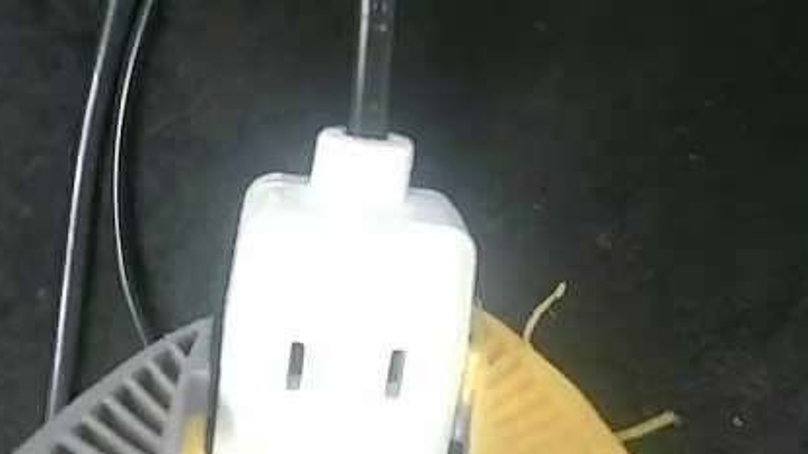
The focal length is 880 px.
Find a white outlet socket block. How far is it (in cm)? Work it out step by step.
Pixel: (351, 287)
Opposite edges: (223, 339), (462, 369)
Apparent size = √((462 − 223)² + (369 − 339)²) = 241 px
Actual size ≈ 3.1 cm
Distance = focal length × actual size ÷ apparent size = 880 × 3.1 ÷ 241 = 11.3 cm
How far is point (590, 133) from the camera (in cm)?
15.6
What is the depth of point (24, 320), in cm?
16.6
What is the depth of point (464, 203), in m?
0.16
